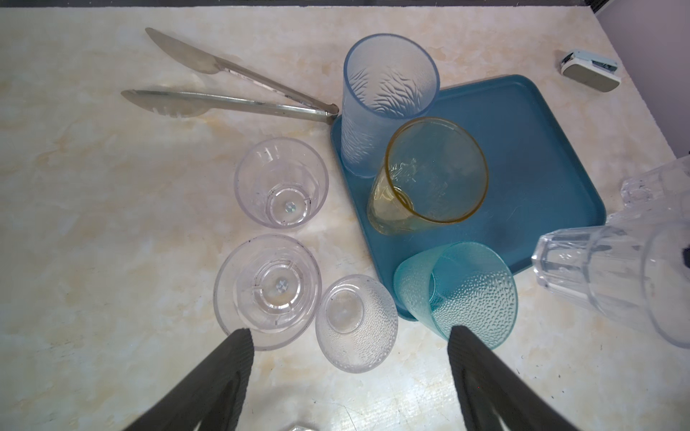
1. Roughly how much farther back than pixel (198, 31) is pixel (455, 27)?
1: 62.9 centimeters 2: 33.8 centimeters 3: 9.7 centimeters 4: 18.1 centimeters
3
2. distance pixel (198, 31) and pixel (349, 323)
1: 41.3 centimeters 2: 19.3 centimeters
1
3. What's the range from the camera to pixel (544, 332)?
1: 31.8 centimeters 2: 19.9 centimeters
1
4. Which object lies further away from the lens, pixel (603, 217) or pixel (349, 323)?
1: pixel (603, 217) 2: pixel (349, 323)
1
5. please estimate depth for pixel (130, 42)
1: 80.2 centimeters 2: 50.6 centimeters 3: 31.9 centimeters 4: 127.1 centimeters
3
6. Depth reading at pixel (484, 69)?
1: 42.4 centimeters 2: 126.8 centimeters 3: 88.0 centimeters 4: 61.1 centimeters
1
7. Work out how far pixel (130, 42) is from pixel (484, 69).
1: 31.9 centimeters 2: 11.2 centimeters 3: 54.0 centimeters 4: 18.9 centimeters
3
